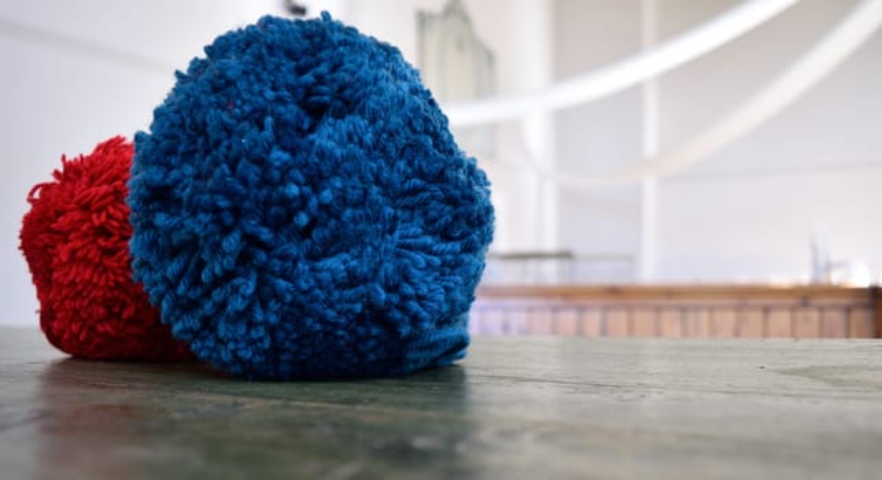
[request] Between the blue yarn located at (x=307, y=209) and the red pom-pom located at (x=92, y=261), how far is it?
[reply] Approximately 0.09 m.
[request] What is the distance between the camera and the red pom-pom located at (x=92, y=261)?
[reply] It's 0.36 m away.
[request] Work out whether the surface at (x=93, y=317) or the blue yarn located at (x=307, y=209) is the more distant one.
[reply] That's the surface at (x=93, y=317).
